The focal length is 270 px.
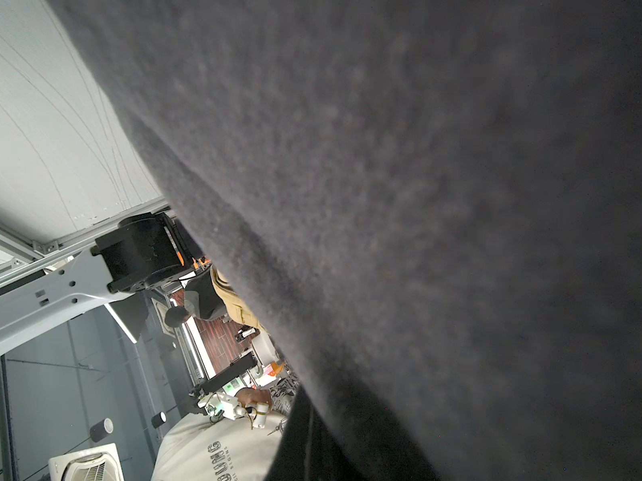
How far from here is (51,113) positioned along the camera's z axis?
0.39m

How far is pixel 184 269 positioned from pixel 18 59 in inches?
13.30

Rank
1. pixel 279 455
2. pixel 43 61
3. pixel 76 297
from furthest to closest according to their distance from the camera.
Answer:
pixel 43 61
pixel 76 297
pixel 279 455

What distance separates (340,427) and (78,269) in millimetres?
342

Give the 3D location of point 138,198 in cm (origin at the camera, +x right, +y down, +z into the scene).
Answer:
(-45.2, -9.8, 64.3)

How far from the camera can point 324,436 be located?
71mm

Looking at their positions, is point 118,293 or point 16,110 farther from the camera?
point 16,110

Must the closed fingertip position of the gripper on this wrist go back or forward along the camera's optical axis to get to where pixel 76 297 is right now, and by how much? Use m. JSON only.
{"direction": "forward", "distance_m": 0.182}

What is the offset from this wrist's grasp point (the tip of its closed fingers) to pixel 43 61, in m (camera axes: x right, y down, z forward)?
(-0.372, -0.276, 0.248)

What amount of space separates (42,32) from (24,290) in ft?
1.00

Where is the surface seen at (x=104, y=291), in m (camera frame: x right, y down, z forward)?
(-0.239, 0.052, 0.285)

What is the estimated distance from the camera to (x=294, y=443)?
69 millimetres

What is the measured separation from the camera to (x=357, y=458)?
0.212 feet

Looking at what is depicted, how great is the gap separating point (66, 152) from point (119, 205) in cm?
19.2

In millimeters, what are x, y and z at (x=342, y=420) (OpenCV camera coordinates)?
(6, 44, 72)

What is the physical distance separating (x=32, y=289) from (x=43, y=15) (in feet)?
1.03

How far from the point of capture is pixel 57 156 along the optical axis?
0.45m

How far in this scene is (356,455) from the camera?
6.5cm

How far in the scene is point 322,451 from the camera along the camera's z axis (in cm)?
6.7

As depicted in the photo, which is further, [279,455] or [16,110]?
[16,110]

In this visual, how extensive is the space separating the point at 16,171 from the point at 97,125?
15.8 cm

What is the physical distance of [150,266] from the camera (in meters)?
0.30

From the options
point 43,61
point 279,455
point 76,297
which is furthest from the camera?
point 43,61

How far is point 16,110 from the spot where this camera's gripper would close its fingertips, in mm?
565

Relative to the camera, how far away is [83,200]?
56.5 centimetres
